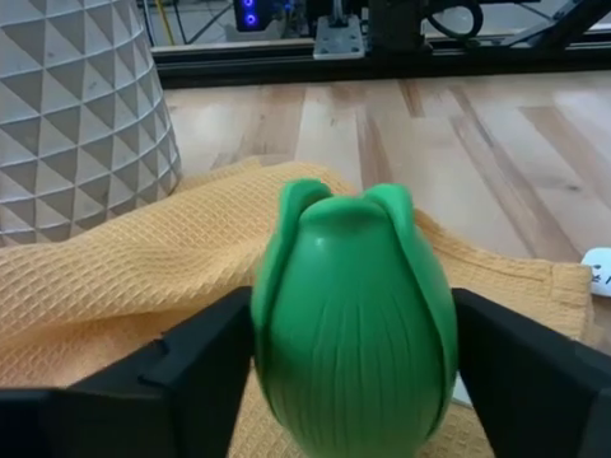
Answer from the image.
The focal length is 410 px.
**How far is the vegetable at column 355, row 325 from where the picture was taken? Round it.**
The depth is 8cm.

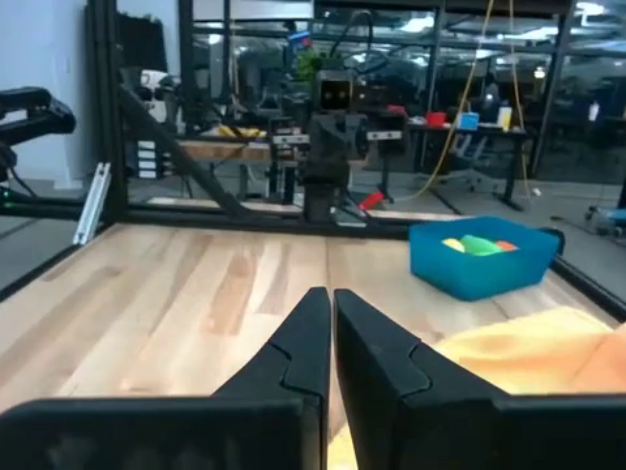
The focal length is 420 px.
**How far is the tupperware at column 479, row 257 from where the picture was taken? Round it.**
The depth is 52cm.

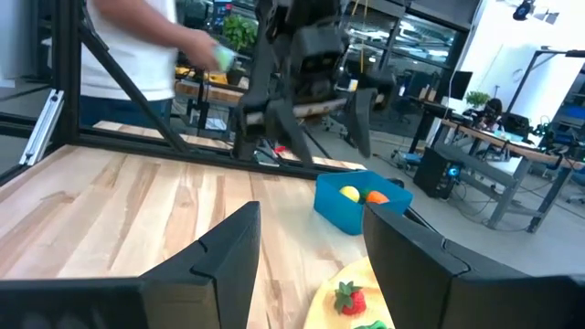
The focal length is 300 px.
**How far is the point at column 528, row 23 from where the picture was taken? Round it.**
The depth is 429cm.

